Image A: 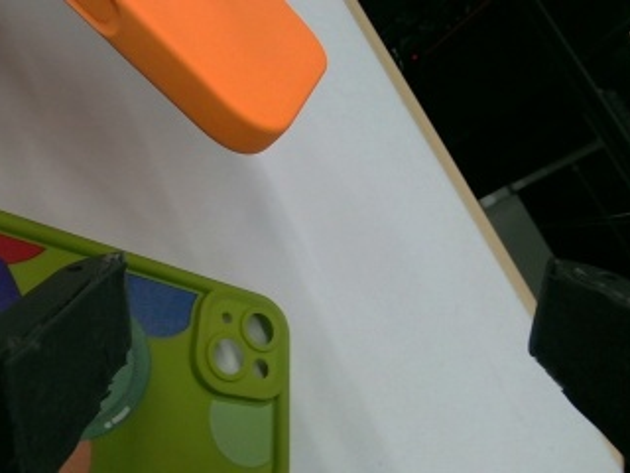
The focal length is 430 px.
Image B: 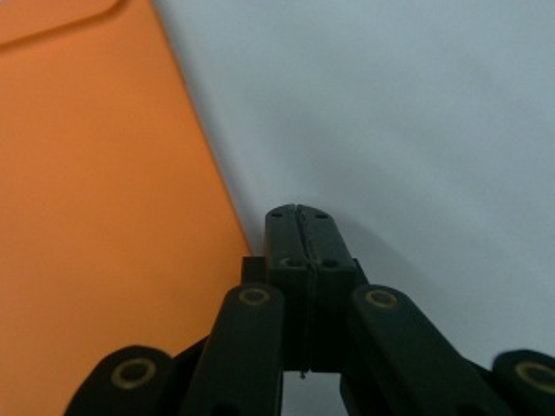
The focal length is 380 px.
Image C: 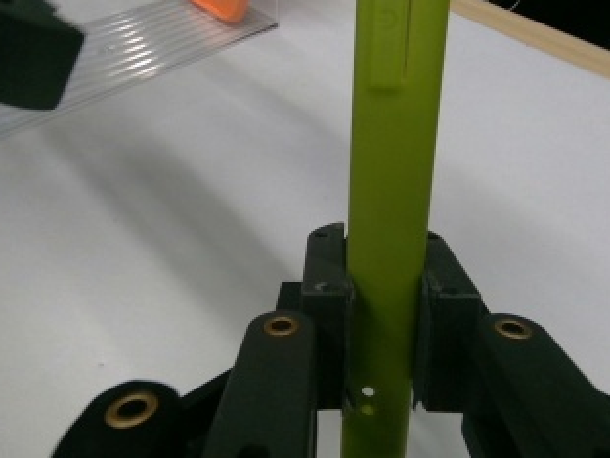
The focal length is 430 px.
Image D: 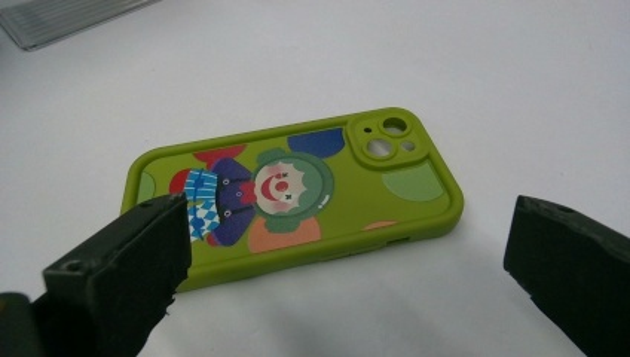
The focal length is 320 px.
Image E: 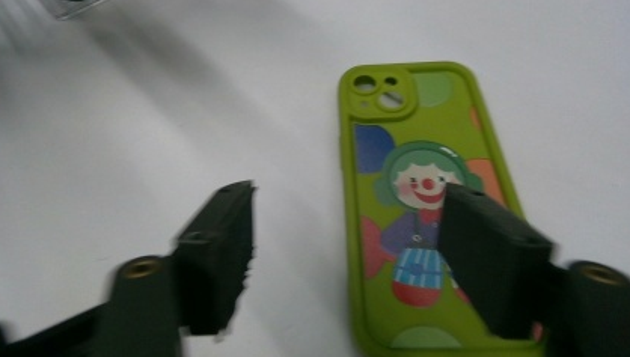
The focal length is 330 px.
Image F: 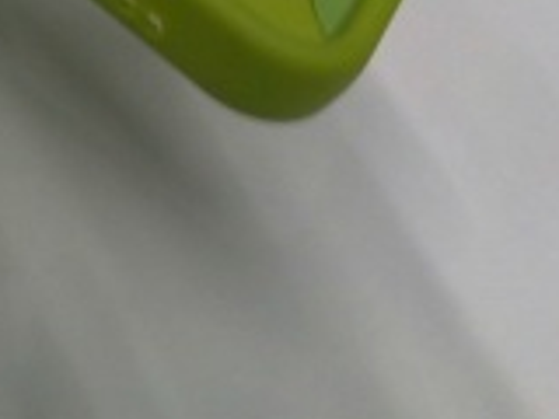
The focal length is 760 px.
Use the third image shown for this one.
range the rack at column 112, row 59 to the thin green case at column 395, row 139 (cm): 29.9
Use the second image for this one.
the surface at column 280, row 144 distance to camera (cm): 12.1
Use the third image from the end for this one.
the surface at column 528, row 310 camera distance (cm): 12.2
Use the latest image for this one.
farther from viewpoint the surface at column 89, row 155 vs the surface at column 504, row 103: surface at column 504, row 103
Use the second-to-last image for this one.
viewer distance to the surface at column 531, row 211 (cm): 15.0
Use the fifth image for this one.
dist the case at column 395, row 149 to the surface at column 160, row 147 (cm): 13.2
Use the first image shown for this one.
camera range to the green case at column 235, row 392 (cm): 14.3
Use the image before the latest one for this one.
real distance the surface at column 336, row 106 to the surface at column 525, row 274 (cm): 14.3
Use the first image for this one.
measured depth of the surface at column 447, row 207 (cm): 36.3
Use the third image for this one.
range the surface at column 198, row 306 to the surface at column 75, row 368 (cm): 5.1
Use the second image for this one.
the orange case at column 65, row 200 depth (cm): 9.8
